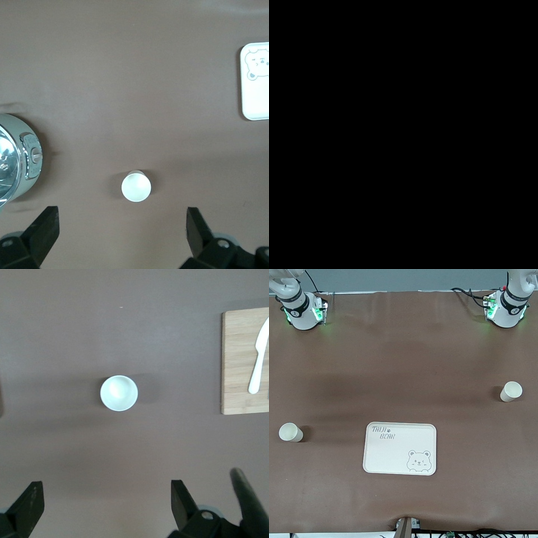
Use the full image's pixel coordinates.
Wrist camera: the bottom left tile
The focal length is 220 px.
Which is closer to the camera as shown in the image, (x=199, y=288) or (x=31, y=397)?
(x=199, y=288)

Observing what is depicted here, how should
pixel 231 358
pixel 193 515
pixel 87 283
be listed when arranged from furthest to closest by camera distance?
1. pixel 231 358
2. pixel 87 283
3. pixel 193 515

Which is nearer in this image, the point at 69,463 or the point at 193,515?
the point at 193,515

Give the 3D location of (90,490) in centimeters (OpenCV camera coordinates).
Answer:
(-12.0, 24.0, 59.1)

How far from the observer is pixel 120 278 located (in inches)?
18.82

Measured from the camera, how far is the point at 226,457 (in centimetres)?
58.0

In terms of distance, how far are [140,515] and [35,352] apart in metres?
0.521

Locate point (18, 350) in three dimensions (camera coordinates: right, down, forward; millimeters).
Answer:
(-280, -127, 504)

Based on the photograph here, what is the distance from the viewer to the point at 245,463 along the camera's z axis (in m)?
0.586

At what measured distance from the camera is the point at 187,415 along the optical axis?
21.74 inches

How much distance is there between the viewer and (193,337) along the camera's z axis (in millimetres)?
511

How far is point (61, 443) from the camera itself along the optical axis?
55.9 centimetres

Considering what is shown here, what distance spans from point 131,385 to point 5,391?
1.040 ft

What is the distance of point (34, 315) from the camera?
488 millimetres

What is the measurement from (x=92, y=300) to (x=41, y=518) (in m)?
0.605

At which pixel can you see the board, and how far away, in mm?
(243, 359), 513 mm

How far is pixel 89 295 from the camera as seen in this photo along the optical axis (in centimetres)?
48.3

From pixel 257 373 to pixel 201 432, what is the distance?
189 mm
